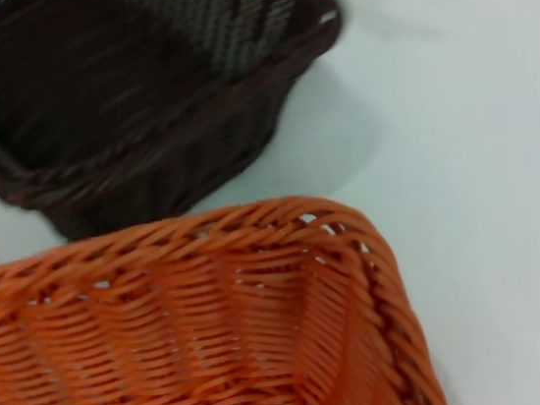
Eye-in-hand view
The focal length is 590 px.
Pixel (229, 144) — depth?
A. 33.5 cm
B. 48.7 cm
A
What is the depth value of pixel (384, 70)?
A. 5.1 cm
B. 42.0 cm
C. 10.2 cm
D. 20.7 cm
B
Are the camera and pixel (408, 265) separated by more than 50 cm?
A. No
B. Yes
A
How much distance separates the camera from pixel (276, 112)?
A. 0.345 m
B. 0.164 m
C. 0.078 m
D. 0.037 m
A
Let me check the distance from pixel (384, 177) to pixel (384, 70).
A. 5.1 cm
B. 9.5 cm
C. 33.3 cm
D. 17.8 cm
B
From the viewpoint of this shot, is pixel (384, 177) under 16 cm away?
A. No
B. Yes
A
